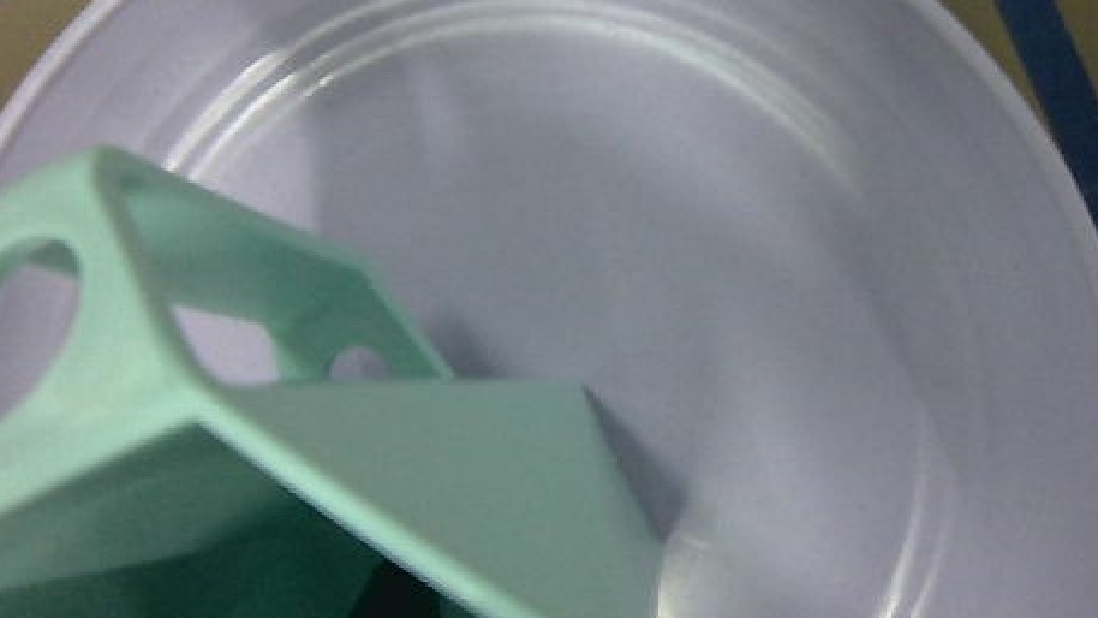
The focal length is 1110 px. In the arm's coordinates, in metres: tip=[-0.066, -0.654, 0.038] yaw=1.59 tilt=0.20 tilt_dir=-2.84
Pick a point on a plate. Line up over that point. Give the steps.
Plate: pixel (649, 138)
Where the gripper would land: (771, 521)
Error right in the image ≈ -0.021 m
Error up in the image ≈ 0.067 m
Image right, in the arm's axes = (cos(yaw), sin(yaw)) = (cos(1.59), sin(1.59)) = (-0.019, 1.000)
Image up, in the arm's axes = (-sin(yaw), cos(yaw)) = (-1.000, -0.019)
Move = error right × image right + error up × image up = -0.021 × (-0.019, 1.000) + 0.067 × (-1.000, -0.019) = (-0.067, -0.022) m
Target = tip + move = (-0.066, -0.654) + (-0.067, -0.022) = (-0.133, -0.676) m
Length of the move = √((-0.067)² + (-0.022)²) = 0.071 m
Lined up to begin with (within 0.02 m)? 0.071 ≥ 0.02, so no
